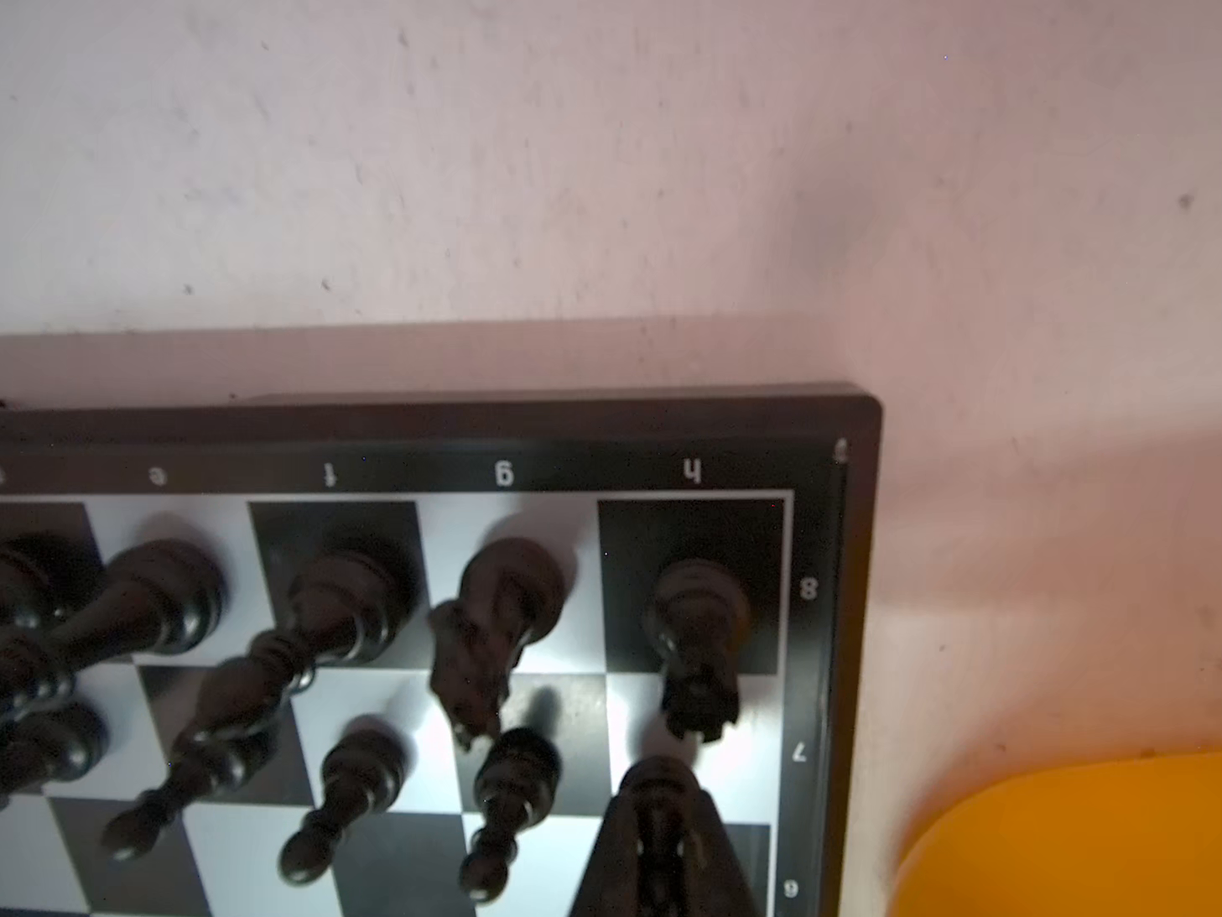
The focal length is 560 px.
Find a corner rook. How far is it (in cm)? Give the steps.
Position in the image: (699, 635)
Edges: (685, 737), (703, 559)
Apparent size = sqrt((703 - 685)^2 + (737 - 559)^2) = 179 px
True size: about 2.7 cm
Distance from the camera = focal length * true size / apparent size = 560 * 2.7 / 179 = 8.4 cm
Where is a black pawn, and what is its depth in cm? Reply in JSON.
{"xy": [657, 836], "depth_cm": 8.5}
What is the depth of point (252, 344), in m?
0.110
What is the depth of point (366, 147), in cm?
9.9
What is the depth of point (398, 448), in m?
0.096
